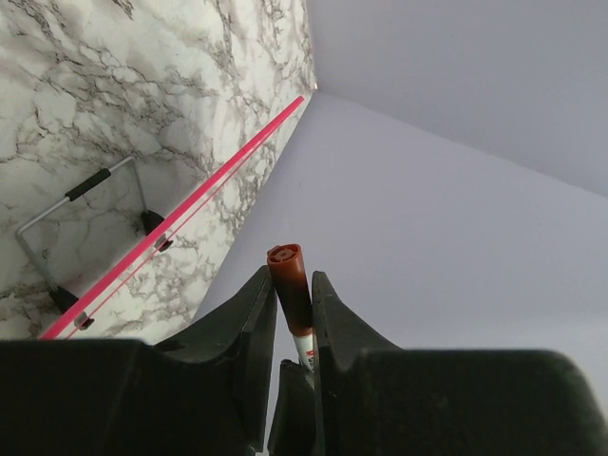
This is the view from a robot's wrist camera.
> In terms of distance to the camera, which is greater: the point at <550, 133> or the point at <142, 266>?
point at <550, 133>
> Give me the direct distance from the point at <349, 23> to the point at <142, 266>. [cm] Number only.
59.2
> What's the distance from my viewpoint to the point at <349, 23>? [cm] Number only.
72.3
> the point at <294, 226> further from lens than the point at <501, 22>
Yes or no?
yes
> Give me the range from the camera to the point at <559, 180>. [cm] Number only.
86.6
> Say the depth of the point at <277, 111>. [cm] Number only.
80.7
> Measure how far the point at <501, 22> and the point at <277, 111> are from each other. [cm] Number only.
43.9
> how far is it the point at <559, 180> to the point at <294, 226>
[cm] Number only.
63.6
